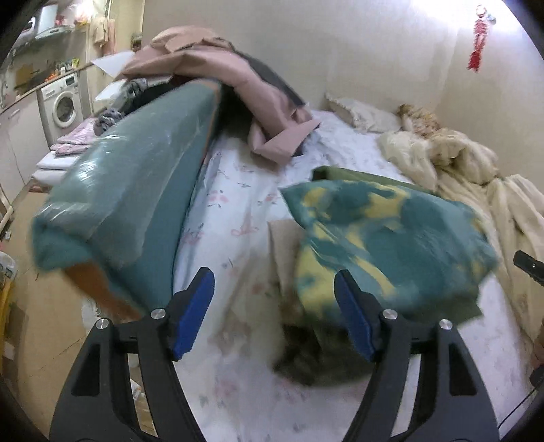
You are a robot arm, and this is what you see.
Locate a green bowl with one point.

This photo doesn't show any green bowl.

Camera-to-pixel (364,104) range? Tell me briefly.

It's 105.2 cm away.

